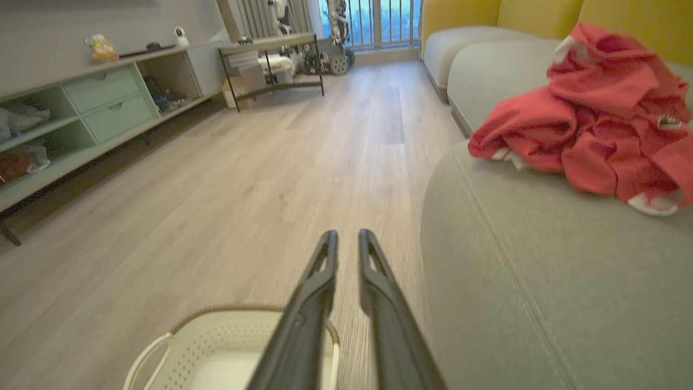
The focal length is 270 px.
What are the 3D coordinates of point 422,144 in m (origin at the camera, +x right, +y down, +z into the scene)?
(0.370, -0.251, 1.312)

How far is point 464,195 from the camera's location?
37.6 centimetres

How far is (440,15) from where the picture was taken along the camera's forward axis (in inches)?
94.74

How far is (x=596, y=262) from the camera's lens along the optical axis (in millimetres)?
232

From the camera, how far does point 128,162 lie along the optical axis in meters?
1.627

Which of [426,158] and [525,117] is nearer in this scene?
[525,117]

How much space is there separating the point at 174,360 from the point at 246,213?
596 millimetres

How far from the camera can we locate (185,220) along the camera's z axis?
1.010 metres

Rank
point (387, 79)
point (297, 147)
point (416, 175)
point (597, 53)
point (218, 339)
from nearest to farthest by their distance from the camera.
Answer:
point (597, 53) → point (218, 339) → point (416, 175) → point (297, 147) → point (387, 79)

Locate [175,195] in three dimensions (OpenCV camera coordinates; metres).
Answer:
(-0.755, -0.006, 1.194)

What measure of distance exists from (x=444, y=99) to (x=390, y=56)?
1.930 m

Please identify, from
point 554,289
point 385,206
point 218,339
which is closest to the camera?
point 554,289

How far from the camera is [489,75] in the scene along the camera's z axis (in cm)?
95.5

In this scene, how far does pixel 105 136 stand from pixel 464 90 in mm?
1781

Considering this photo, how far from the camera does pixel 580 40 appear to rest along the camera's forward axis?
27.7 centimetres

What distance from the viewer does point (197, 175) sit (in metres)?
1.333

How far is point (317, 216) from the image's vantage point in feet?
3.061

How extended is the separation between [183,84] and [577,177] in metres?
2.402

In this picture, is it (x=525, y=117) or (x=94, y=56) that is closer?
(x=525, y=117)

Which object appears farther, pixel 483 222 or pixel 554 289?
pixel 483 222

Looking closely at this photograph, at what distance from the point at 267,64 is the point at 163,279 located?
221.2 centimetres

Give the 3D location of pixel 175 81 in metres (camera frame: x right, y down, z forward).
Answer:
(-1.279, -0.865, 2.014)

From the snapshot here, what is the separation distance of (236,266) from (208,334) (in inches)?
11.78
